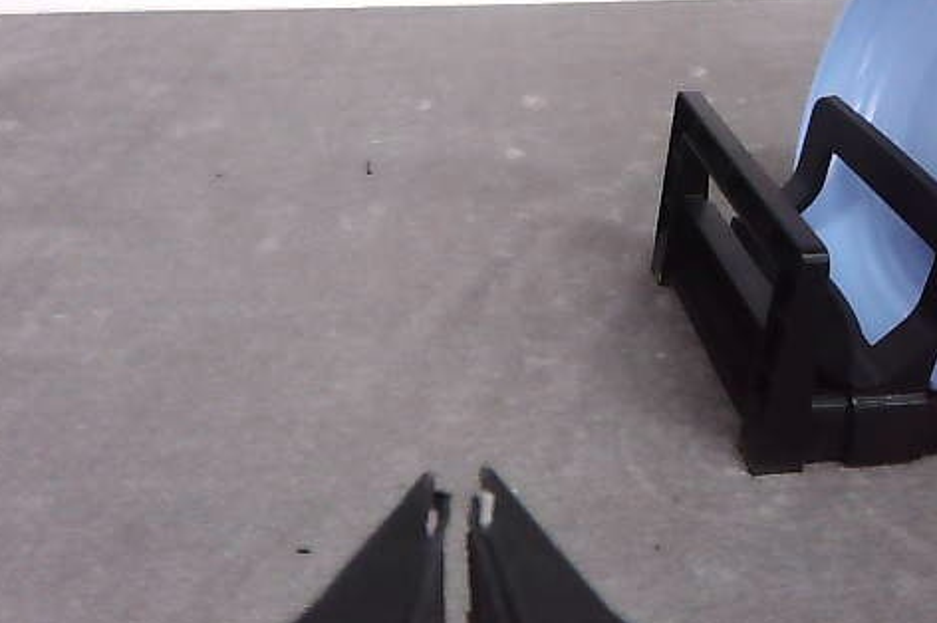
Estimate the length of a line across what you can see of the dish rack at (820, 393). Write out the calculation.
Physical size ≈ 12.8 cm
Edge pixels: (841, 100), (869, 464)
Apparent size = √((869 − 841)² + (464 − 100)²) = 365 px
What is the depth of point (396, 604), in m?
0.088
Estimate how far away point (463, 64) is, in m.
0.588
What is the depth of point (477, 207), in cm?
42.7
